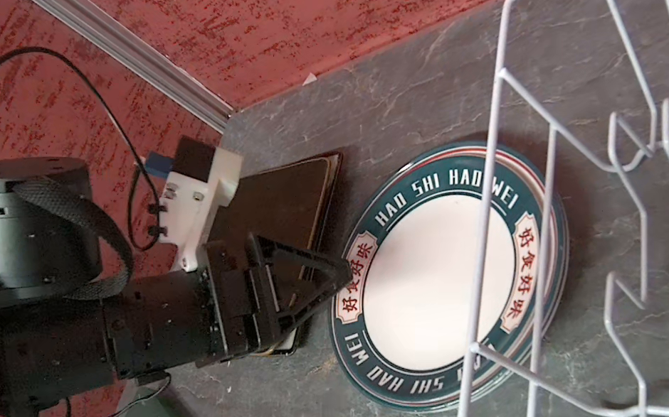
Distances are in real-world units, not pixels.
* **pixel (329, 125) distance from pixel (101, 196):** 37 cm
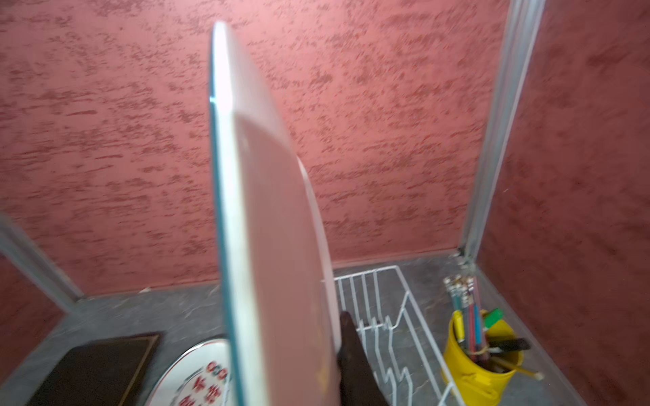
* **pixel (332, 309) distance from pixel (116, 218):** 73 cm
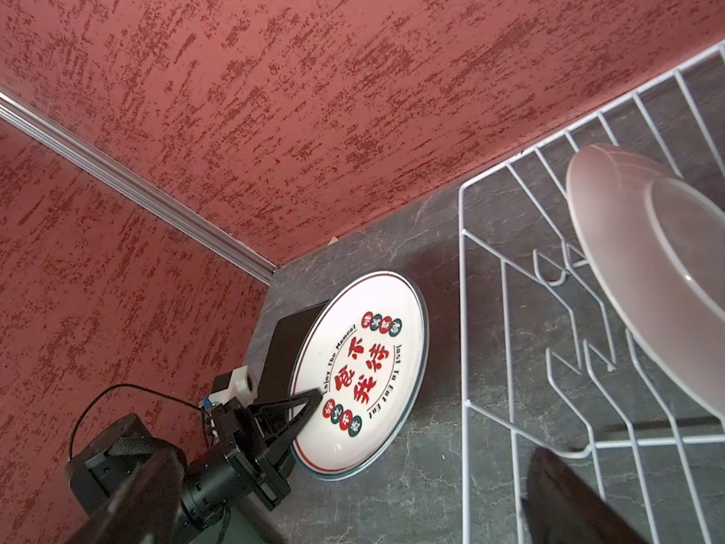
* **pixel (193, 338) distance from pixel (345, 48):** 60 cm
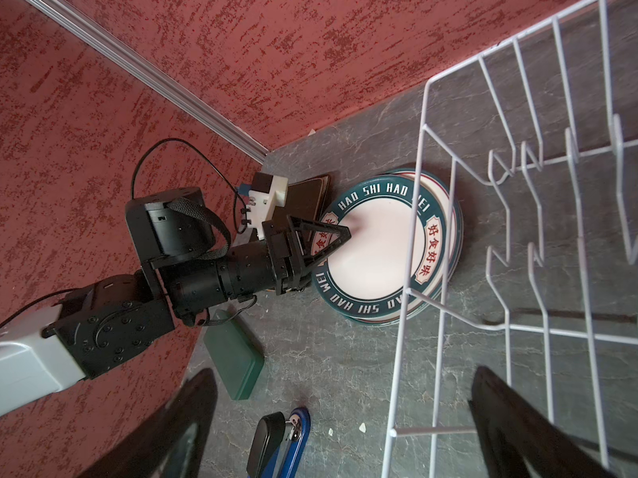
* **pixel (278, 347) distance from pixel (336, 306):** 16 cm
